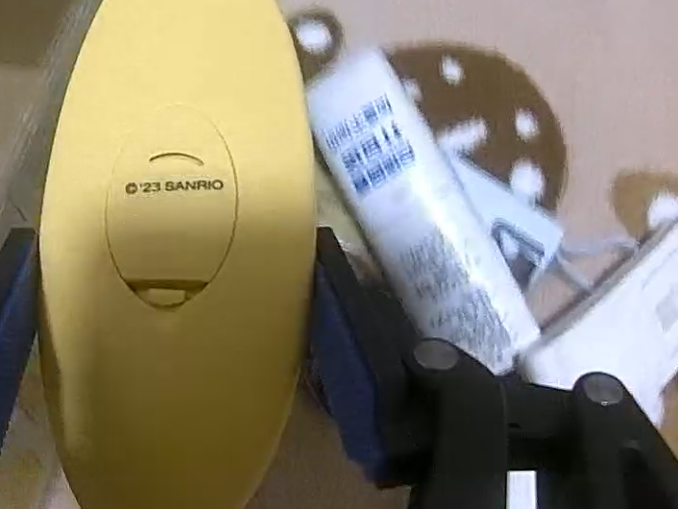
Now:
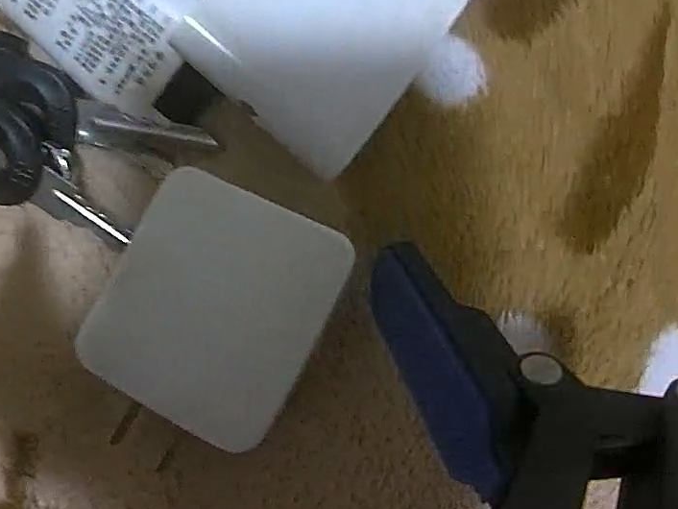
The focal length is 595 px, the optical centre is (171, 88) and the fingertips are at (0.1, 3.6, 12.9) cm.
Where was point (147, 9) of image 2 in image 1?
[507, 324]
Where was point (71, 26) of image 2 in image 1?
[448, 314]
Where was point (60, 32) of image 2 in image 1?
[437, 314]
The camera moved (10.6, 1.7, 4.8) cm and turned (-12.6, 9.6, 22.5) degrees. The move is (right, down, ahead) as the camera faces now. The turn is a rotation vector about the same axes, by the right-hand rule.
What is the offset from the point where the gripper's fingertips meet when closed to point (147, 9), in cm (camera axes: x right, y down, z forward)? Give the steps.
Match in image 1: (507, 324)
Lens distortion: too large to triangulate
Estimated depth ≈ 14.8 cm
Right of the camera = (x - centre x) * depth / focal length = (147 - 171) * 14.8 / 595 = -0.6 cm
Down from the camera = (y - centre y) * depth / focal length = (9 - 88) * 14.8 / 595 = -2.0 cm
From the fingertips = (right, down, depth) - fingertips = (-0.6, -2.0, 14.8) - (0.1, 3.6, 12.9) = (-0.7, -5.6, 1.9) cm
Between the fingers? no
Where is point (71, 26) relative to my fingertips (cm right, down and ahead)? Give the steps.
Match in image 1: (448, 314)
Lens distortion: too large to triangulate
Estimated depth ≈ 15.5 cm
Right of the camera = (x - centre x) * depth / focal length = (71 - 171) * 15.5 / 595 = -2.6 cm
Down from the camera = (y - centre y) * depth / focal length = (26 - 88) * 15.5 / 595 = -1.6 cm
From the fingertips = (right, down, depth) - fingertips = (-2.6, -1.6, 15.5) - (0.1, 3.6, 12.9) = (-2.7, -5.2, 2.6) cm
Between the fingers? no
